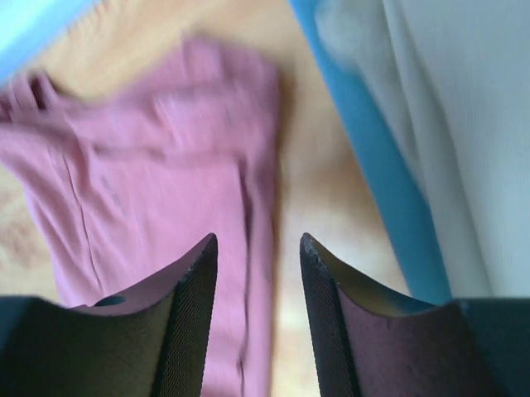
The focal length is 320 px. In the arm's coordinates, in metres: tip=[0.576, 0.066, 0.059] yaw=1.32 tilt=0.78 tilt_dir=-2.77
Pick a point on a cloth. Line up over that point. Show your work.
Cloth: pixel (129, 177)
Where the gripper would land: (290, 220)
Error right in the picture: about -0.130 m
Error up in the picture: about 0.011 m
Picture right, in the arm's axes = (cos(yaw), sin(yaw)) = (cos(1.32), sin(1.32)) = (0.248, 0.969)
Picture up, in the arm's axes = (-sin(yaw), cos(yaw)) = (-0.969, 0.248)
Move = error right * picture right + error up * picture up = -0.130 * (0.248, 0.969) + 0.011 * (-0.969, 0.248) = (-0.043, -0.123) m
Target = tip + move = (0.576, 0.066) + (-0.043, -0.123) = (0.533, -0.057) m
Length of the move = sqrt((-0.043)^2 + (-0.123)^2) = 0.130 m
Lined up to begin with (within 0.02 m)? 0.130 >= 0.02, so no
